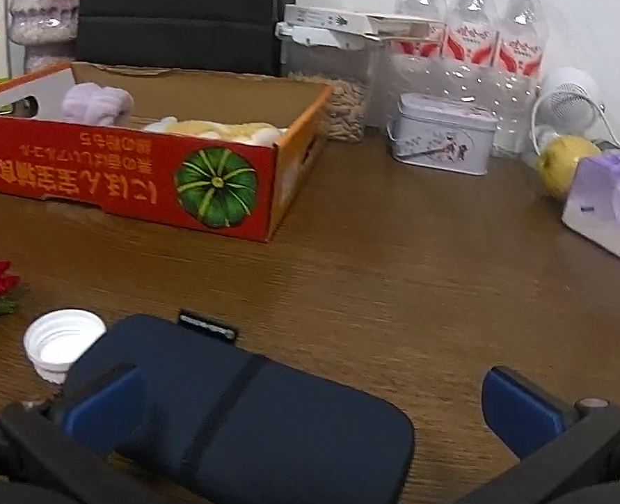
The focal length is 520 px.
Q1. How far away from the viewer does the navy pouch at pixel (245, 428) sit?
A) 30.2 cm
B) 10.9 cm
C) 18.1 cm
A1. C)

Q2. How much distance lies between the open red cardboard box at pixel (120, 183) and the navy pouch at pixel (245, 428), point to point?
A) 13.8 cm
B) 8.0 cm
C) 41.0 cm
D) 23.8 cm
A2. D)

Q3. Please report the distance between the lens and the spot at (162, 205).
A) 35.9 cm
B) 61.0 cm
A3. A)

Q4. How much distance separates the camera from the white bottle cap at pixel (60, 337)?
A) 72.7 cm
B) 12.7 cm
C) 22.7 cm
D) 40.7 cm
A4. C)

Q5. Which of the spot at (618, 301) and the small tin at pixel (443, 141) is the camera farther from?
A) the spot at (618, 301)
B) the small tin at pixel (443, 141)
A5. B)

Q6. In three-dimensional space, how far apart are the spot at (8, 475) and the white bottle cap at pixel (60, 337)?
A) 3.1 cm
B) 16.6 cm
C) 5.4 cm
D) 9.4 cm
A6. B)

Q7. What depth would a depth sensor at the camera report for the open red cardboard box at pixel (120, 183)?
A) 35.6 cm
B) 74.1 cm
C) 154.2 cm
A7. A)

